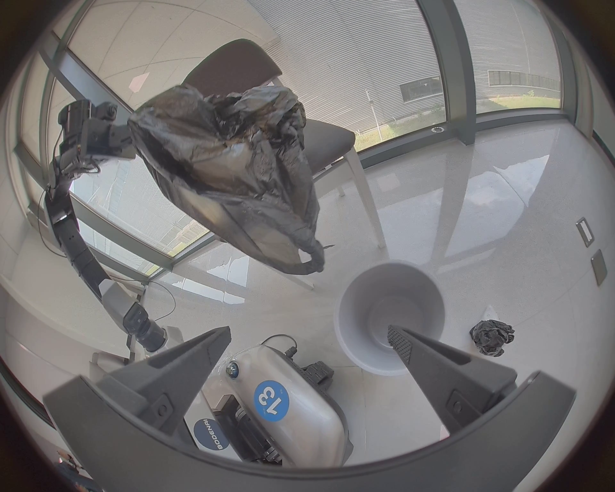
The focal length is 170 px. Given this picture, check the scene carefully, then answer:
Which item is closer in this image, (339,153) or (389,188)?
(339,153)

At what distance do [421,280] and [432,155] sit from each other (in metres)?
0.740

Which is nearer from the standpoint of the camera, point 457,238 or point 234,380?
point 234,380

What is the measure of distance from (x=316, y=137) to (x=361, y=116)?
0.601 meters

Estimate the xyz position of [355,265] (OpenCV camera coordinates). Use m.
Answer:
(0.188, 0.073, 0.619)

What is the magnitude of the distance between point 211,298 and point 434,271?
1216mm

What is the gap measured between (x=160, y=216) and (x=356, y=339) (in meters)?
1.643

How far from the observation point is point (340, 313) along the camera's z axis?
1.125 ft

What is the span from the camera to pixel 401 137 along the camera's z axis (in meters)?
0.727

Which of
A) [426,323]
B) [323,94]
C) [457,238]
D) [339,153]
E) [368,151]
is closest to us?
[339,153]

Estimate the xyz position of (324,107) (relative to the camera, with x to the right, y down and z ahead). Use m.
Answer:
(0.087, -0.665, 0.646)

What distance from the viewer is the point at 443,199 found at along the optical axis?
536mm

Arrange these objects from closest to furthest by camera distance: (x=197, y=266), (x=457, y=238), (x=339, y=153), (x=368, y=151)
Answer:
(x=339, y=153) < (x=457, y=238) < (x=368, y=151) < (x=197, y=266)

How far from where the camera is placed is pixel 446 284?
417mm

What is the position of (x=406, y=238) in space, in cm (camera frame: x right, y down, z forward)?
(37.2, -2.9, 55.9)

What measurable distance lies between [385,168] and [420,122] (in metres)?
0.352

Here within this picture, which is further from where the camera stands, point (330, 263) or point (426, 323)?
point (330, 263)

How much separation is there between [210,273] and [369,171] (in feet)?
4.173

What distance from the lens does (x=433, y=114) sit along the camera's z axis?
1.952 ft

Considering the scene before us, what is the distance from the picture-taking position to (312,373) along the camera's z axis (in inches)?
15.57

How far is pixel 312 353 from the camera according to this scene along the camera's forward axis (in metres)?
0.534

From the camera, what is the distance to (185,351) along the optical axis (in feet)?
0.160

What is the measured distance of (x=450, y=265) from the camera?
433mm
